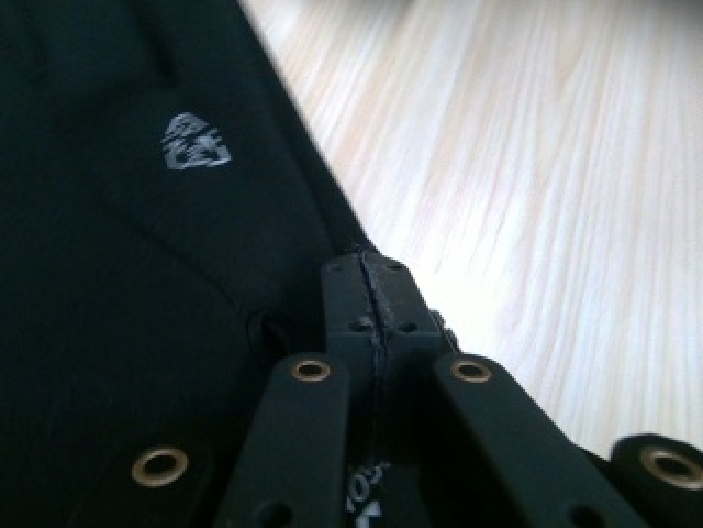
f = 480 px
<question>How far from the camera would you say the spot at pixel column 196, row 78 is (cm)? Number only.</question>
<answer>12.8</answer>
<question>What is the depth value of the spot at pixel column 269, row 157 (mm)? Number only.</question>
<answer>123</answer>
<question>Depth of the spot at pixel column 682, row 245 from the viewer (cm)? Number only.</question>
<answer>17.7</answer>
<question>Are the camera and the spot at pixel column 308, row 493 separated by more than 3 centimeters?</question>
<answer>Yes</answer>
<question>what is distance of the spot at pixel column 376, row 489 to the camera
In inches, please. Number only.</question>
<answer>3.3</answer>
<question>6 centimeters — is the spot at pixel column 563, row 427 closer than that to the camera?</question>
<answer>No</answer>
